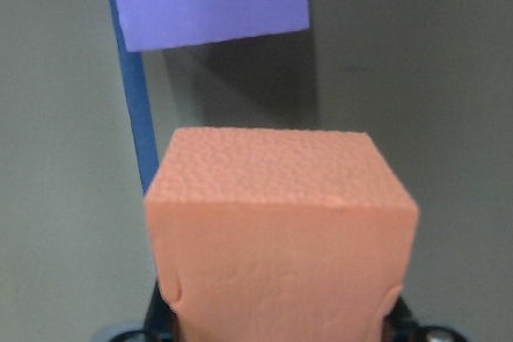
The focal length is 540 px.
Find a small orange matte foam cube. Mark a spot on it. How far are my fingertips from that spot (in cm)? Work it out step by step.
Where the fingertips would meet: pixel (273, 287), depth ≈ 15.9 cm
Small orange matte foam cube: pixel (283, 230), depth ≈ 11.9 cm
Ahead = object depth - fingertip depth = 11.9 - 15.9 = -4.0 cm
Right of the fingertips ≈ -0.1 cm
Down from the fingertips ≈ -2.2 cm
Distance = √(ahead² + right² + down²) = √((-4.0)² + (-0.1)² + (-2.2)²) = 4.6 cm
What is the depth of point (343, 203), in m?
0.117
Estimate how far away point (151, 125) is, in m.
0.244
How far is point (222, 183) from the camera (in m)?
0.124
